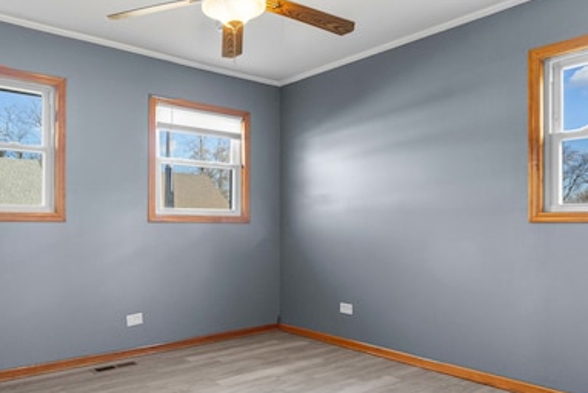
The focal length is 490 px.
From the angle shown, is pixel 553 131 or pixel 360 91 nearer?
pixel 553 131

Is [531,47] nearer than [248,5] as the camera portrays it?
No

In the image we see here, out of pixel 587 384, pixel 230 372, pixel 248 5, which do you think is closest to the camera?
pixel 248 5

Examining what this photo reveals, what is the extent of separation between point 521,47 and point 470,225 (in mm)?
1266

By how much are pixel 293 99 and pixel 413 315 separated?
8.29ft

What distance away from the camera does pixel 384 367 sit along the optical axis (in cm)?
393

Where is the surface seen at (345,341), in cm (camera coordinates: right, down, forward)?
(47, 135, 456)

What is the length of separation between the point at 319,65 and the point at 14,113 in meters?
2.75

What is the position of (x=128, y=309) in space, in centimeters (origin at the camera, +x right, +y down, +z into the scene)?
(-142, 96, 406)

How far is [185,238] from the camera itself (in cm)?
451

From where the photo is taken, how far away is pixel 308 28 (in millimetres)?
3947

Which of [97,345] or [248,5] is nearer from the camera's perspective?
[248,5]

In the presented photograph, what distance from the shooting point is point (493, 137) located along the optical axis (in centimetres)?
366

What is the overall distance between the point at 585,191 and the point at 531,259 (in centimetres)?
53

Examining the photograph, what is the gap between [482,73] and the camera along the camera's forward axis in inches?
147

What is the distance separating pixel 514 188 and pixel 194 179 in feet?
9.08

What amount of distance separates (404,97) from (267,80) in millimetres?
1632

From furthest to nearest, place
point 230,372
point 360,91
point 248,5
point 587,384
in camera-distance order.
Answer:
point 360,91
point 230,372
point 587,384
point 248,5

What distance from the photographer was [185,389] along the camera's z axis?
3.30m

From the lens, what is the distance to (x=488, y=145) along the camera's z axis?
145 inches

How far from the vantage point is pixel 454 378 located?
3685mm

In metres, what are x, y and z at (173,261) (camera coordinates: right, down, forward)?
(-1.11, 0.60, 4.40)

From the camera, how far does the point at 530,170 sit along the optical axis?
344cm
